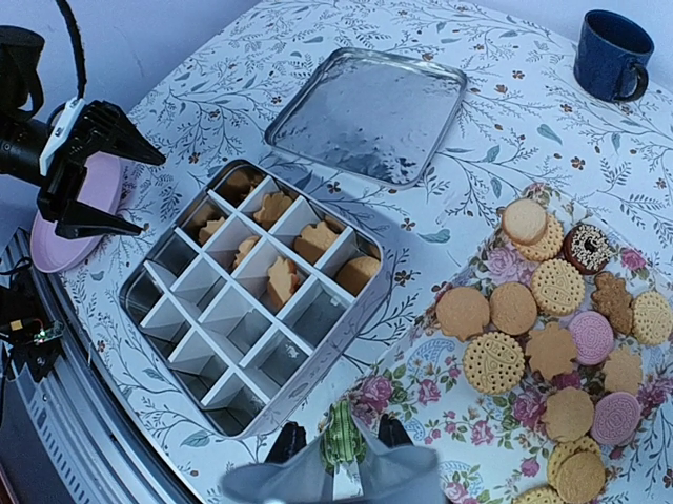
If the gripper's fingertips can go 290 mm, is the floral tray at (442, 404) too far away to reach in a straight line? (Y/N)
N
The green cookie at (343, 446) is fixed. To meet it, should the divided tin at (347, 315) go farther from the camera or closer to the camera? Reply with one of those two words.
closer
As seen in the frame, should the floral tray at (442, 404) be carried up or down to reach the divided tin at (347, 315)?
up
